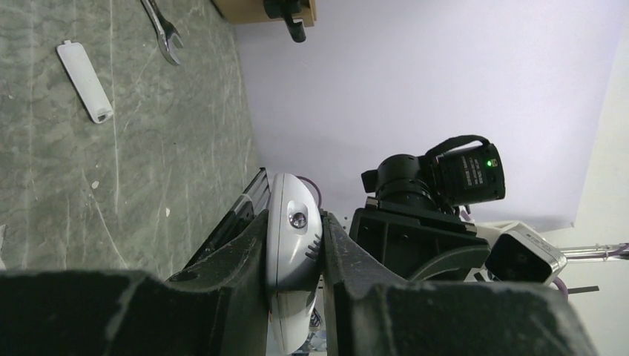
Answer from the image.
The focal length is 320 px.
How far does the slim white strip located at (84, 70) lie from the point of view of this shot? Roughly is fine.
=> I'd estimate 0.25 metres.
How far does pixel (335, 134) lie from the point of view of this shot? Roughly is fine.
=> I'd estimate 0.77 metres.
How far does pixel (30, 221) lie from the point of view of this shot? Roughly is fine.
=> I'd estimate 0.20 metres.
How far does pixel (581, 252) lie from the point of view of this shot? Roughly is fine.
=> I'd estimate 0.82 metres.
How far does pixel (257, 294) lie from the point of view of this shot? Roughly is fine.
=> I'd estimate 0.10 metres.
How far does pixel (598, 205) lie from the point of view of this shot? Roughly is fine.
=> I'd estimate 0.90 metres.
